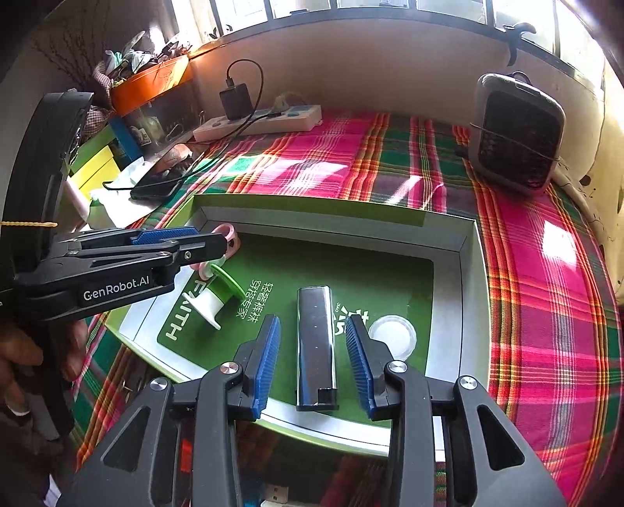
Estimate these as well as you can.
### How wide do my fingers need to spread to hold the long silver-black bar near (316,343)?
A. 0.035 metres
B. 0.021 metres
B

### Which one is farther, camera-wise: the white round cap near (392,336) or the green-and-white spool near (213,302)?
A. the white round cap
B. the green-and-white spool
B

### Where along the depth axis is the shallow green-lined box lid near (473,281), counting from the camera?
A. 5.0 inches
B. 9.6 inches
A

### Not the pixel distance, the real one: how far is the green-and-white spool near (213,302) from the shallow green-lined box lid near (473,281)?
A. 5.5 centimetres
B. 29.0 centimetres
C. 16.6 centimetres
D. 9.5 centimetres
C

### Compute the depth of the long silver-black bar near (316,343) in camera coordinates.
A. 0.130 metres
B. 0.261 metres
A

